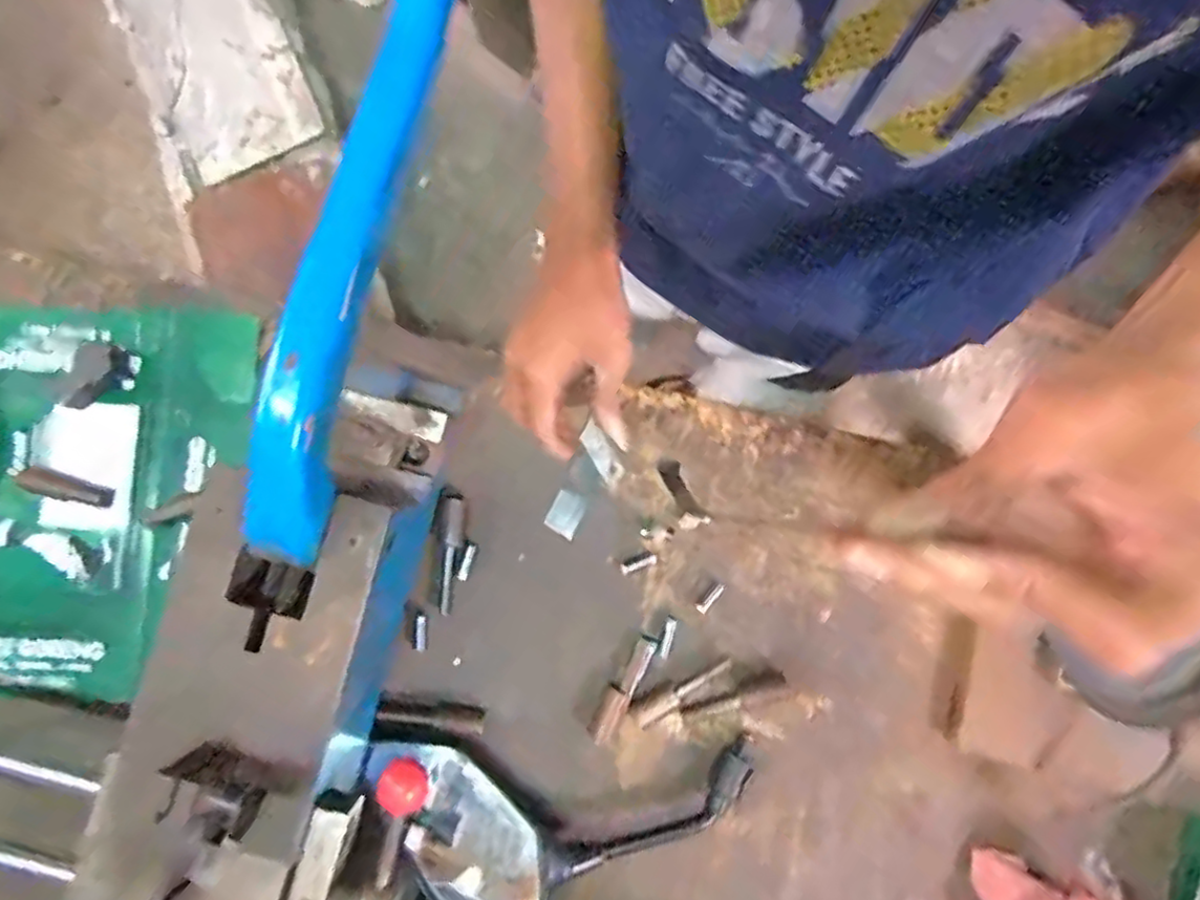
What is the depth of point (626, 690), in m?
0.494
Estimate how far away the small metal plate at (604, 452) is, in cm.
52.3
